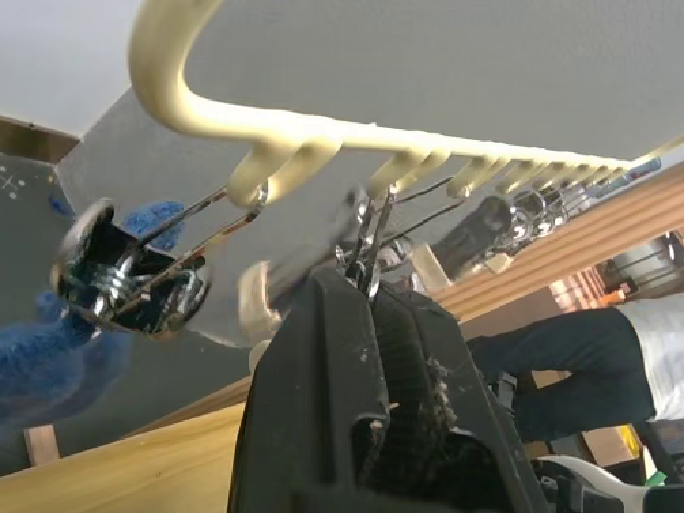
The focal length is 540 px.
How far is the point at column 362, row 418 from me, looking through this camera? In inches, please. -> 2.4 in
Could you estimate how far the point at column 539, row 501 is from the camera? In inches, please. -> 2.4 in
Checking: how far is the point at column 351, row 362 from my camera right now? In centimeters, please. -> 6.8 cm
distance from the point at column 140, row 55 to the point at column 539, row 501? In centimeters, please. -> 7.3 cm
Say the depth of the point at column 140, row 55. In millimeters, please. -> 68 mm
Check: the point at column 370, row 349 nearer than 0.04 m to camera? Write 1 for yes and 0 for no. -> 0
